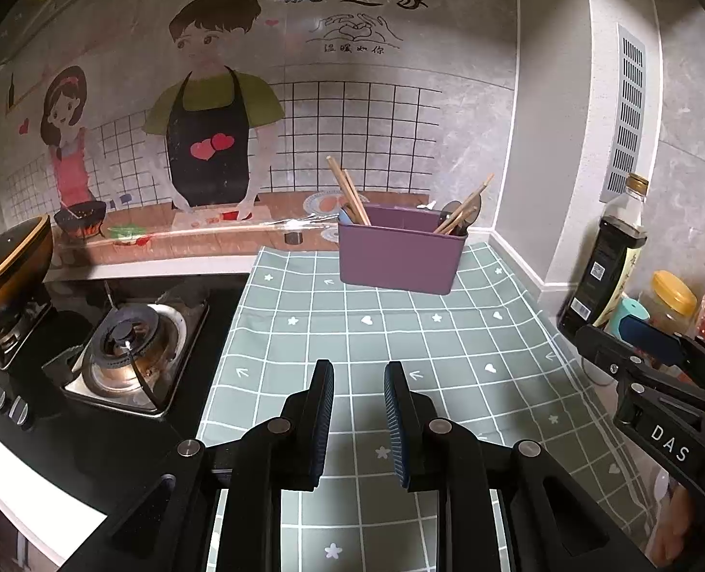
Between the point at (165, 167) and the point at (574, 216), the lens is nearest to the point at (574, 216).
Between the point at (322, 494) and the point at (198, 165), the lens is nearest to the point at (322, 494).
The point at (114, 182) lies at roughly 44.0 cm from the camera.
Between the point at (165, 167) and the point at (412, 200), the distance is 46.8 cm.
Measured point to point, the point at (198, 165) and the point at (574, 216) are 61.7 cm apart.
Relative to the camera, the point at (516, 135) sits at a depth of 42.8 cm.
In this image, the depth of the point at (412, 200) is roughly 51.8 cm.
